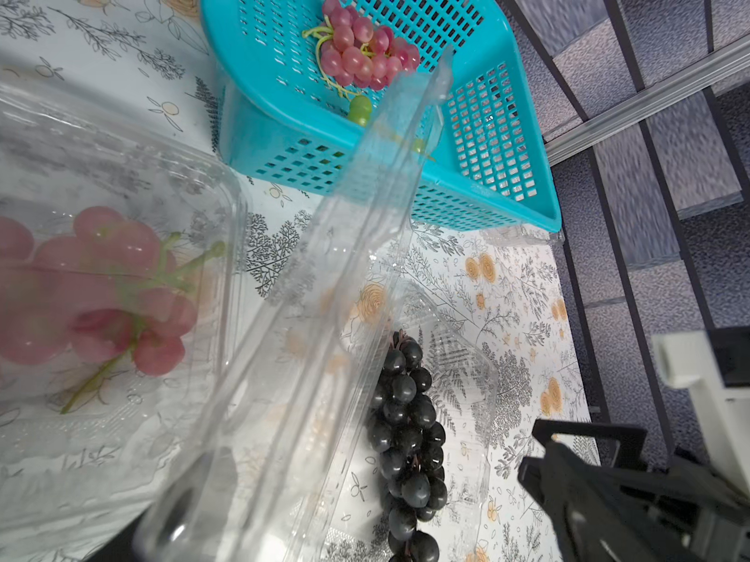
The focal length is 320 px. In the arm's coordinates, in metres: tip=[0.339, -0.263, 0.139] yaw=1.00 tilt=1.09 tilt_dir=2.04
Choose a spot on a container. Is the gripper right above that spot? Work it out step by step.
Container: at (41, 476)
Spot straight below the gripper: (235, 441)
Gap right in the image ≈ -0.073 m
Gap up in the image ≈ -0.009 m
Image right, in the arm's axes = (cos(yaw), sin(yaw)) = (cos(1.00), sin(1.00)) = (0.540, 0.841)
Image up, in the arm's axes = (-sin(yaw), cos(yaw)) = (-0.841, 0.540)
Move = gap right × image right + gap up × image up = -0.073 × (0.540, 0.841) + (-0.009) × (-0.841, 0.540) = (-0.032, -0.066) m
New position = tip + move = (0.339, -0.263) + (-0.032, -0.066) = (0.307, -0.329) m
Distance to move = √((-0.032)² + (-0.066)²) = 0.073 m
Lined up (within 0.02 m)? 0.073 ≥ 0.02, so no
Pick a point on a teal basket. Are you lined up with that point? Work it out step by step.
Teal basket: at (482, 139)
Spot straight below the gripper: (235, 441)
Gap right in the image ≈ 0.224 m
Gap up in the image ≈ 0.314 m
Image right, in the arm's axes = (cos(yaw), sin(yaw)) = (cos(1.00), sin(1.00)) = (0.540, 0.841)
Image up, in the arm's axes = (-sin(yaw), cos(yaw)) = (-0.841, 0.540)
Move = gap right × image right + gap up × image up = 0.224 × (0.540, 0.841) + 0.314 × (-0.841, 0.540) = (-0.143, 0.358) m
New position = tip + move = (0.339, -0.263) + (-0.143, 0.358) = (0.196, 0.095) m
Distance to move = √((-0.143)² + 0.358²) = 0.386 m
Lined up (within 0.02 m)? 0.386 ≥ 0.02, so no
